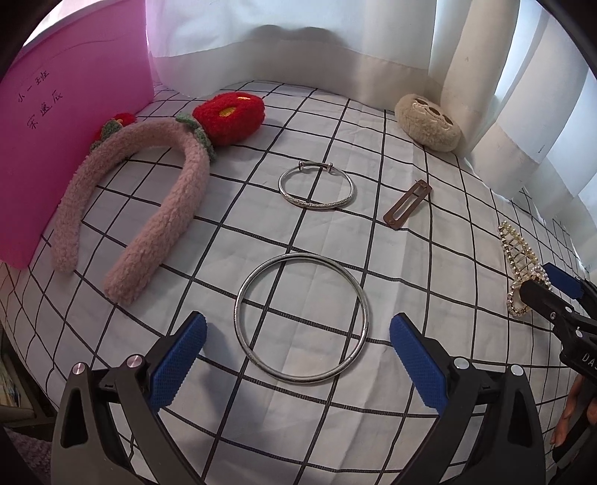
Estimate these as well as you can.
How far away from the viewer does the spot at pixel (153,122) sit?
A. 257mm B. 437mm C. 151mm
C

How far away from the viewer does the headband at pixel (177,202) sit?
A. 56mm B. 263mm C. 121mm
C

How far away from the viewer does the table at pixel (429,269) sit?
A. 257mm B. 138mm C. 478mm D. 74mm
B

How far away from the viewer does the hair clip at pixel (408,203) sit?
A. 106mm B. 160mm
B

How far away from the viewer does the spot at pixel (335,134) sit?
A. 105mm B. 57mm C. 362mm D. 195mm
D

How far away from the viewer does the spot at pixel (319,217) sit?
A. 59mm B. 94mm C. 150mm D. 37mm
C

